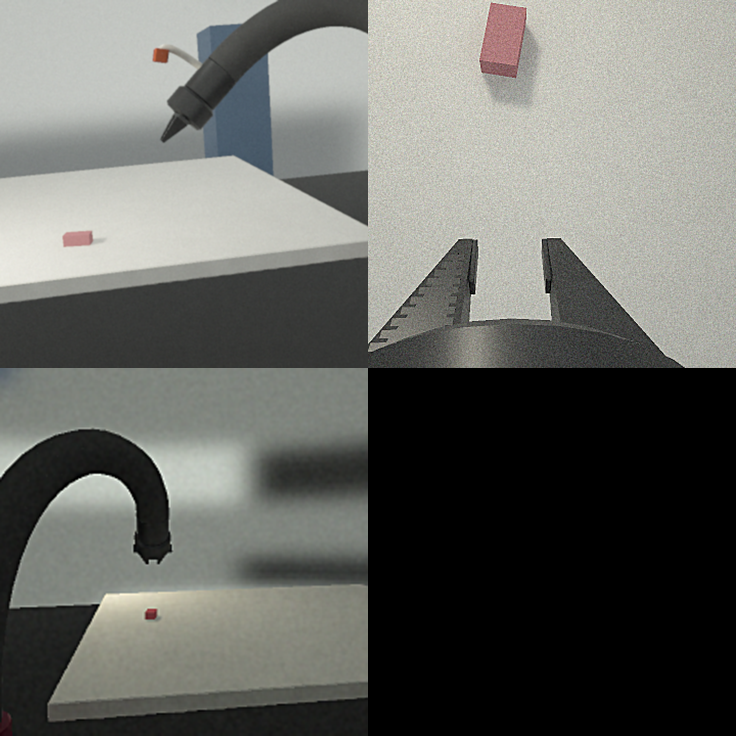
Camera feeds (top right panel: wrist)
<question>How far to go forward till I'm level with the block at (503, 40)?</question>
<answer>22.6 cm</answer>
